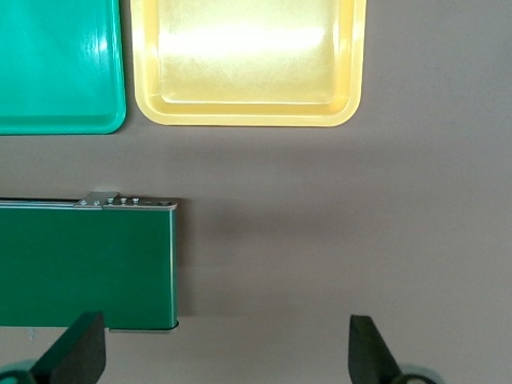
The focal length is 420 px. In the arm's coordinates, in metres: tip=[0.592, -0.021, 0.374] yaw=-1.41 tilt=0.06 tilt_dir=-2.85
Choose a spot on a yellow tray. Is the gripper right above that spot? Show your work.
Yellow tray: pixel (249, 1)
Spot straight below the gripper: (244, 169)
Gap right in the picture: about 0.012 m
Gap up in the picture: about 0.203 m
Picture right, in the arm's axes = (cos(yaw), sin(yaw)) = (cos(-1.41), sin(-1.41)) = (0.160, -0.987)
Picture up, in the arm's axes = (-sin(yaw), cos(yaw)) = (0.987, 0.160)
Move = gap right * picture right + gap up * picture up = 0.012 * (0.160, -0.987) + 0.203 * (0.987, 0.160) = (0.202, 0.021) m
Goal = tip + move = (0.592, -0.021) + (0.202, 0.021) = (0.794, 0.000) m
Length of the move = sqrt(0.202^2 + 0.021^2) = 0.203 m
Lined up (within 0.02 m)? 0.203 >= 0.02, so no
